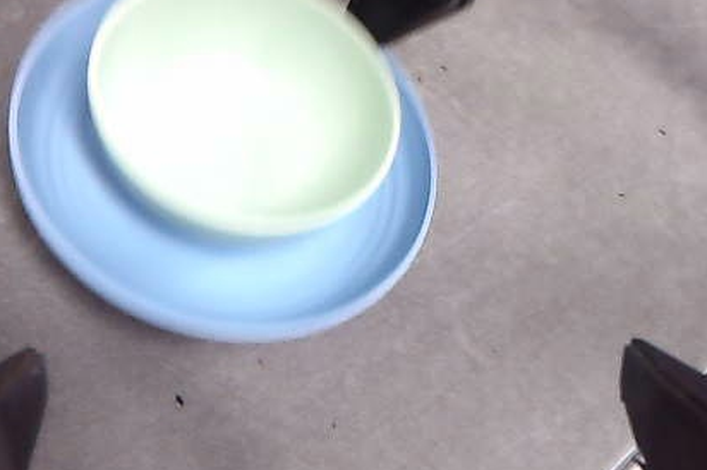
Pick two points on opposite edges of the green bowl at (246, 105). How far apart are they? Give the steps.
Real span ~ 15.4 cm
Edges: (91, 50), (394, 151)
Apparent span = sqrt((394 - 91)**2 + (151 - 50)**2) = 319 px
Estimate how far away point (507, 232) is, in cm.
47.1
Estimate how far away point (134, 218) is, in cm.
37.5
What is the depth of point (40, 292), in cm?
38.1
